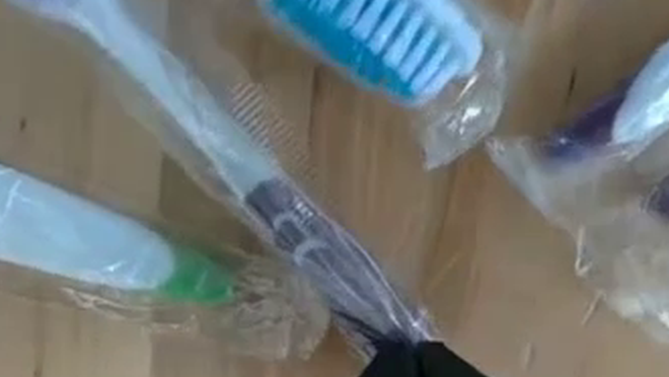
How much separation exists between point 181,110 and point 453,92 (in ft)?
0.127

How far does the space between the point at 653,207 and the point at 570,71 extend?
25 mm

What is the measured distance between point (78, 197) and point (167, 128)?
0.056 ft

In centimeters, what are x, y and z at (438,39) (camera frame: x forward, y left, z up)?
(8.7, -1.4, 1.9)

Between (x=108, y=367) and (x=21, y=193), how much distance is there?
3.3cm

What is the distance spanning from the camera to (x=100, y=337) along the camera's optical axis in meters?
0.107

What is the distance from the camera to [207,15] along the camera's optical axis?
93 mm

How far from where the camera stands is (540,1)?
96mm

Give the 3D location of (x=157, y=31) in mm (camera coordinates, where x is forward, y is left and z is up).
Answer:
(93, 24, 21)

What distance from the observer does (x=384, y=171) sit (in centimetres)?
10.0

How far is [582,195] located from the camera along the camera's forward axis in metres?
0.101

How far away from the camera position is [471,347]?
4.25 inches

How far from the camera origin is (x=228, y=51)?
3.72 inches

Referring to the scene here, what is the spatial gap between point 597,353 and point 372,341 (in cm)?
4.0

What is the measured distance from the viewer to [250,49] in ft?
0.311

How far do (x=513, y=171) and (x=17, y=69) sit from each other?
0.239ft

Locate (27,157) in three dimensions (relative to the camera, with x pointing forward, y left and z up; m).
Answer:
(0.098, 0.045, 0.004)

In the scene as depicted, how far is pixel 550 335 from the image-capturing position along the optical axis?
108 millimetres
